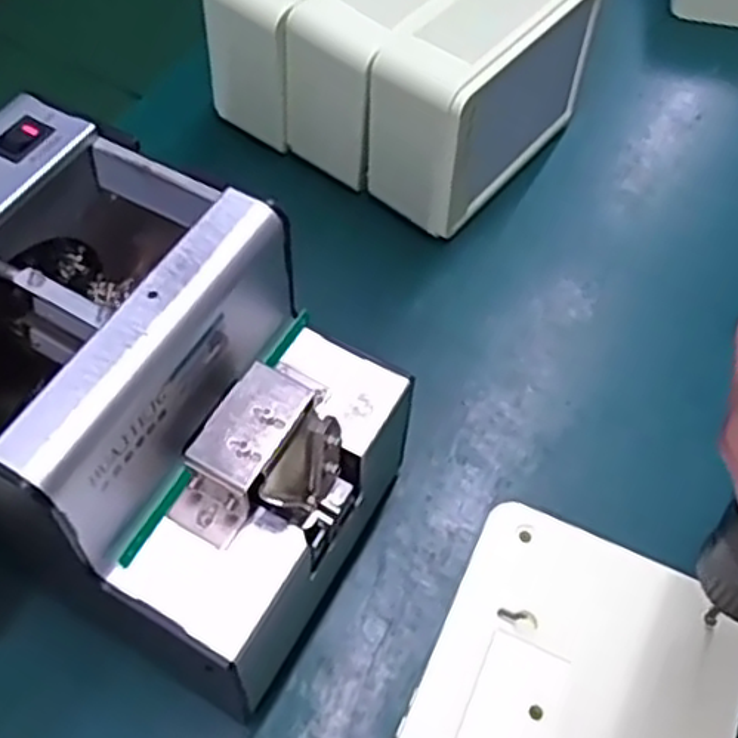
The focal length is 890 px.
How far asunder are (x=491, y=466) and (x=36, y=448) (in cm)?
22.5

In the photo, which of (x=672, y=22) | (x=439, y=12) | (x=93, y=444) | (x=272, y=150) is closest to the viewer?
(x=93, y=444)

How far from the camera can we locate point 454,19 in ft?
1.43

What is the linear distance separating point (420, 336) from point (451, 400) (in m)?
0.04

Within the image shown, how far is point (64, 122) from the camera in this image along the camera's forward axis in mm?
324

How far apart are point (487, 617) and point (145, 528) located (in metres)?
0.13

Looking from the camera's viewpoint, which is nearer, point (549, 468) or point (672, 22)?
point (549, 468)

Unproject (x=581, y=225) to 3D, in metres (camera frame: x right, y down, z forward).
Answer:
(0.121, -0.082, 0.502)

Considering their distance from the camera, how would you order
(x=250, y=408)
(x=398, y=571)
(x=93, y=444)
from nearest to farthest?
(x=93, y=444) → (x=250, y=408) → (x=398, y=571)

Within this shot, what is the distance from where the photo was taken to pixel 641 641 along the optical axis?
0.33 m

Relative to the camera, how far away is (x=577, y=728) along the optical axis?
0.31 m

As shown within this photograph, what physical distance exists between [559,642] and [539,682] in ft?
0.05

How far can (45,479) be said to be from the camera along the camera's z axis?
9.96 inches

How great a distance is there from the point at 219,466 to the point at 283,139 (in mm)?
264

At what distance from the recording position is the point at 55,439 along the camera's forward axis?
0.26 meters

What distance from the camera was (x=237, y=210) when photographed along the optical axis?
0.30 metres

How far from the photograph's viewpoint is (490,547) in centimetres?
34.9

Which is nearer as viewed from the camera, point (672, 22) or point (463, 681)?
point (463, 681)

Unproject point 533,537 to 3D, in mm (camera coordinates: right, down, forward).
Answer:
(62, 63, 347)

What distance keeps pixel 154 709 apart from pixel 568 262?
0.980ft

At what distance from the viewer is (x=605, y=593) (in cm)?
33.5

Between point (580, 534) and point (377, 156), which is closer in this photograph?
point (580, 534)

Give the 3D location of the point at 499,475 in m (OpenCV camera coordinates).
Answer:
(0.060, 0.048, 0.418)
